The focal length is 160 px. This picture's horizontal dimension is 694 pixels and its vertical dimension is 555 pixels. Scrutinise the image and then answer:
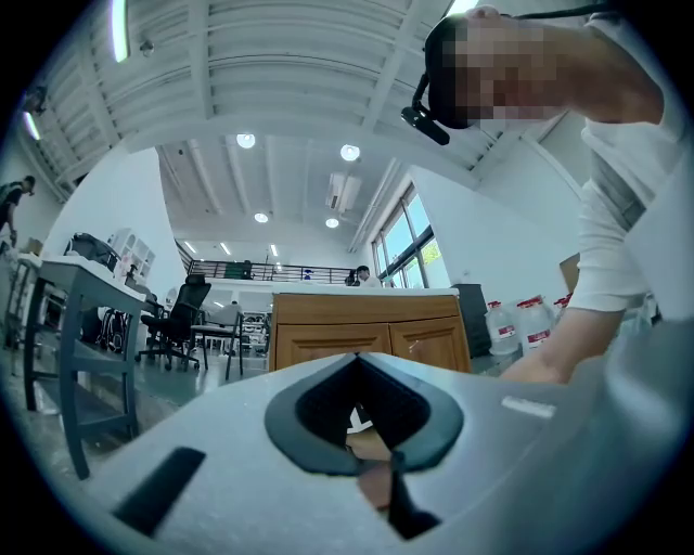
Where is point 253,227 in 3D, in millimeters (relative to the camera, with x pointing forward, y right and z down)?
(6921, -4647, -2235)

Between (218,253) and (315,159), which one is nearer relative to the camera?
(315,159)

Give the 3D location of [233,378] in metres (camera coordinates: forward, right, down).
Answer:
(1.199, -1.120, 1.003)

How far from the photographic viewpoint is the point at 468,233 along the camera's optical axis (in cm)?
240.2

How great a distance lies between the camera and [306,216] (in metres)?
7.188

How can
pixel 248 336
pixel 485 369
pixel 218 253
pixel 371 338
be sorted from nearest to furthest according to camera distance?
pixel 371 338 → pixel 485 369 → pixel 248 336 → pixel 218 253

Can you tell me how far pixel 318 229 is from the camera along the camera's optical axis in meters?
7.723

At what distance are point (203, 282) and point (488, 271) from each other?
13.170ft

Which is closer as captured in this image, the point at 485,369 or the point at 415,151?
the point at 485,369

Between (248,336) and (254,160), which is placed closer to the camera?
(254,160)

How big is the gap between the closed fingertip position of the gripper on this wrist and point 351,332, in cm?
28.4

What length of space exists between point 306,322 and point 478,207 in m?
3.082

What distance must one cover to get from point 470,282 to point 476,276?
153mm

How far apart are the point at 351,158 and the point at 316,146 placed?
4.534 ft

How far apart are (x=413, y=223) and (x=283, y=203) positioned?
5482 mm

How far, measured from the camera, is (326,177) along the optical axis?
540.6cm

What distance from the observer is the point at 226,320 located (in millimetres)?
1580

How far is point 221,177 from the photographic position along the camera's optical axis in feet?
16.403

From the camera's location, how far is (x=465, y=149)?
1779mm

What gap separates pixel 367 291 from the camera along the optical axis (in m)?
0.435

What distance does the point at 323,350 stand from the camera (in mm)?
350

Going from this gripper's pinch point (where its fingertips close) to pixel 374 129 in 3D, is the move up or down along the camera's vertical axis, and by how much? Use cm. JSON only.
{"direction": "up", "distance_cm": 182.0}

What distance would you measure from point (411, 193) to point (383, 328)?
526.9cm

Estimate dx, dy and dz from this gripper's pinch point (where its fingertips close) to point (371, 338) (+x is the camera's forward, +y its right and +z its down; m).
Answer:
(0.277, 0.042, 0.108)

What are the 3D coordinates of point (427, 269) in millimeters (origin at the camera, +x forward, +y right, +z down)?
(3918, 1944, -119)

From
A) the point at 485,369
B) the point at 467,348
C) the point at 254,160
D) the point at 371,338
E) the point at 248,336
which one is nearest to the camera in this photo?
the point at 371,338

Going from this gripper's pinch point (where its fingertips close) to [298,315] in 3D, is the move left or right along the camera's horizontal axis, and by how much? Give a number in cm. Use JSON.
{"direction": "left", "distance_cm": 12.9}
